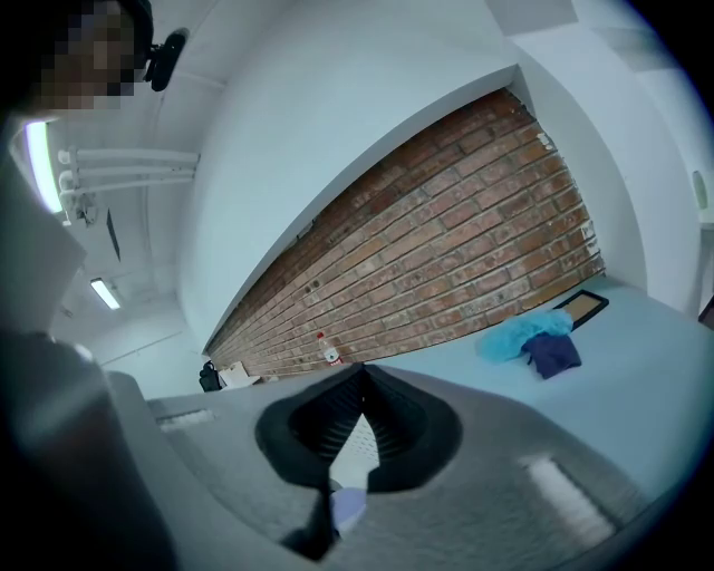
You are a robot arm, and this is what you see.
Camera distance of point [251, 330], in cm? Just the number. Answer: 126.9
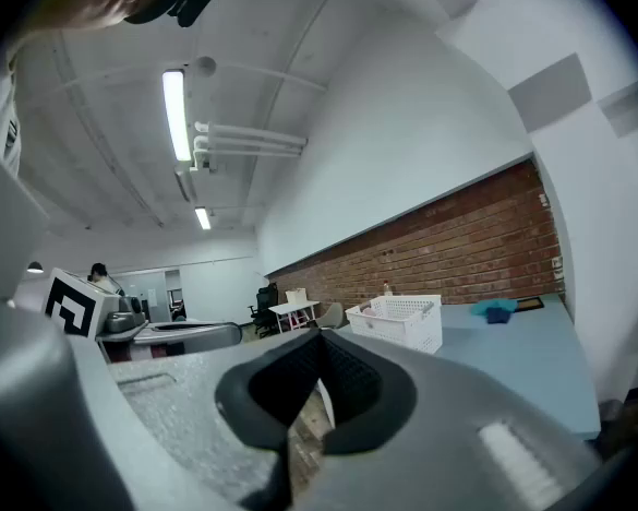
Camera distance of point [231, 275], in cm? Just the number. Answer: 458.3
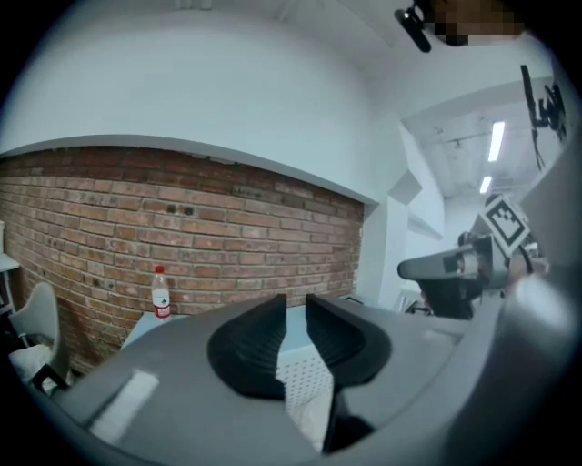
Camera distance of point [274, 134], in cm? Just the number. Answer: 48.8
